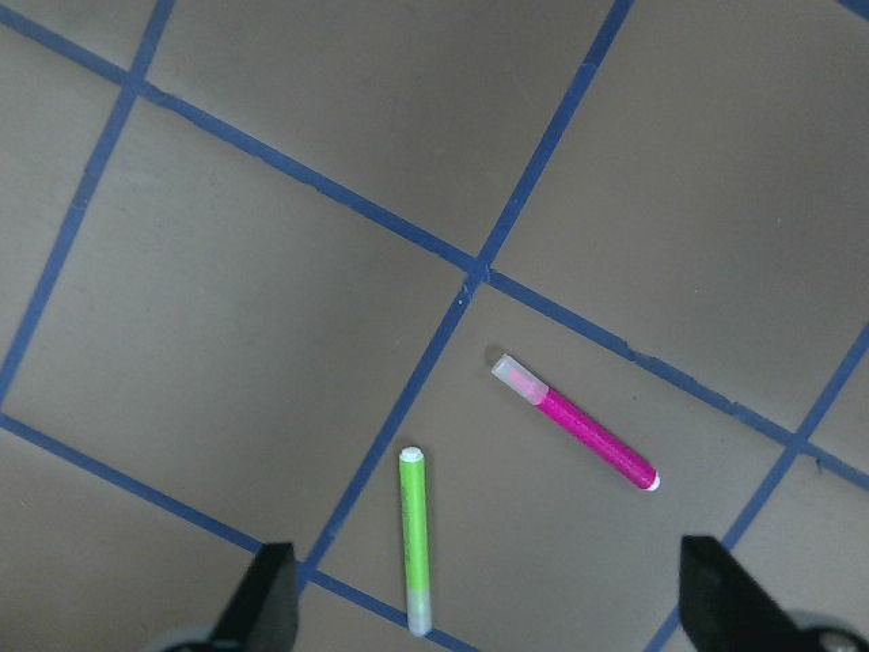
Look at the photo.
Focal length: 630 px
Could you tell me how far to the left or right the pink pen located at [508, 370] is from the fingers? [m] Return JSON. Use signs: + is left.
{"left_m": -0.032}
From where this photo was taken, how far away is the pink pen located at [508, 370]? [m] Return JSON.
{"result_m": 0.398}
on the wrist cam picture how far up or down is the pink pen located at [508, 370] from where the fingers aim
[m] Return JSON. Count down as positive.
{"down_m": -0.003}
